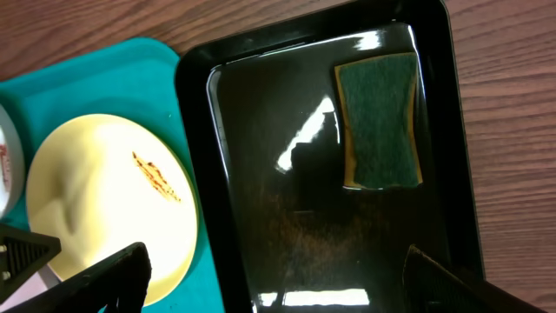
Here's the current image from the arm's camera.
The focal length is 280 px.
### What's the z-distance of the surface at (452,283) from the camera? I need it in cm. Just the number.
6.9

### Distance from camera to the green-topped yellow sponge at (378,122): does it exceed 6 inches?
yep

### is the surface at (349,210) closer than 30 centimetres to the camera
yep

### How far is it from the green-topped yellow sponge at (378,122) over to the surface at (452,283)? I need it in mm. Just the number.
142

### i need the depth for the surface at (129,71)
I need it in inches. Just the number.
10.3

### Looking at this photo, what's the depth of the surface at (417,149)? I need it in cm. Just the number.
21.0

